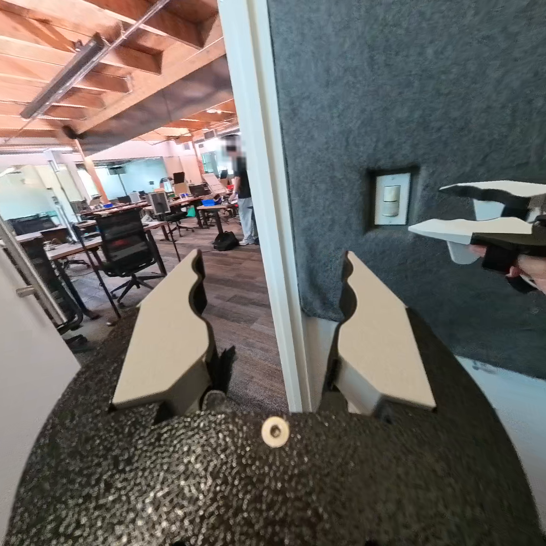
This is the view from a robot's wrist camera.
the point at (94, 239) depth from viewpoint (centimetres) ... 251.6
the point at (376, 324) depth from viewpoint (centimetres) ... 8.2
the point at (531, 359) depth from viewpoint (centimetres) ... 49.5
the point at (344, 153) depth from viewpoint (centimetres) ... 49.9
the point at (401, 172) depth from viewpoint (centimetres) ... 48.5
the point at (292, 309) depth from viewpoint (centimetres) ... 77.4
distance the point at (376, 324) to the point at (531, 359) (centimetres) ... 68.7
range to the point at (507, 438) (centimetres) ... 5.3
